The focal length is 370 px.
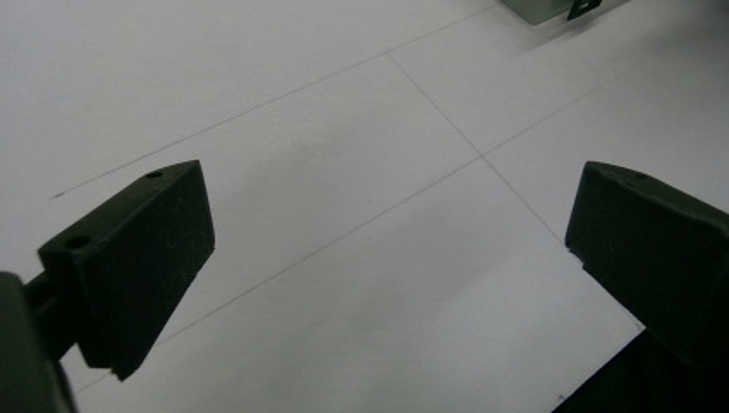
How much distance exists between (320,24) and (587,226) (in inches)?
8.51

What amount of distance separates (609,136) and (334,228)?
0.545 feet

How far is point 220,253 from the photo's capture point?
17.2cm

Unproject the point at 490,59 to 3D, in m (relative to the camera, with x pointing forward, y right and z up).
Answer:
(0.238, 0.081, 0.094)

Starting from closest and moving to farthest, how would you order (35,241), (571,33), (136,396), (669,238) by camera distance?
(669,238), (136,396), (35,241), (571,33)

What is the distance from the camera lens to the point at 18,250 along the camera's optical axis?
0.168 m

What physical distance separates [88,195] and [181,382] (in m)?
0.104

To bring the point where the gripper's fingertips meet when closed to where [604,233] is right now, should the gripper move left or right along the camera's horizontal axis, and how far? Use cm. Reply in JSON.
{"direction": "right", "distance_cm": 5.1}

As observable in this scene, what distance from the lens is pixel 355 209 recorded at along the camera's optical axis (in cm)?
18.6

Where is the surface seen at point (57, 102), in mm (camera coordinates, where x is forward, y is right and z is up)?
(207, -172, 58)

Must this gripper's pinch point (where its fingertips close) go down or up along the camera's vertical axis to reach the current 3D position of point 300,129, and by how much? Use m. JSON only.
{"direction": "up", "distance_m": 0.038}

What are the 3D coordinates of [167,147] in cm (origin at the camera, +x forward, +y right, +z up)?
(19.7, -10.5, 3.2)

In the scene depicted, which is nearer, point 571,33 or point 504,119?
point 504,119

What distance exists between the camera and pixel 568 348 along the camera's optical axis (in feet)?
0.524

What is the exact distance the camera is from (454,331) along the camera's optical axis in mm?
161

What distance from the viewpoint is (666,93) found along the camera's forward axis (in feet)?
0.754

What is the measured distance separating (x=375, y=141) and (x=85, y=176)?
0.150 metres

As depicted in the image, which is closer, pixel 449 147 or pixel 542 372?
pixel 542 372

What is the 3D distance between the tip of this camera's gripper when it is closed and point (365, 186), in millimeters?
84

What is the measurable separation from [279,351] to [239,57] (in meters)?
0.175

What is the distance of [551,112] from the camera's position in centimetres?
21.9

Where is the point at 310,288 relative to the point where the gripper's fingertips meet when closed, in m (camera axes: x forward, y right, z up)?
(0.059, -0.029, -0.041)

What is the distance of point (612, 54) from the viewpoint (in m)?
0.244

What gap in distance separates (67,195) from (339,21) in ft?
0.615

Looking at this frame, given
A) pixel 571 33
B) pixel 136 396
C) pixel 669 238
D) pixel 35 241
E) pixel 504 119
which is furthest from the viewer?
pixel 571 33

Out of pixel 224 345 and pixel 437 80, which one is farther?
pixel 437 80

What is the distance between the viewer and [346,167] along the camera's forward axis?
196mm
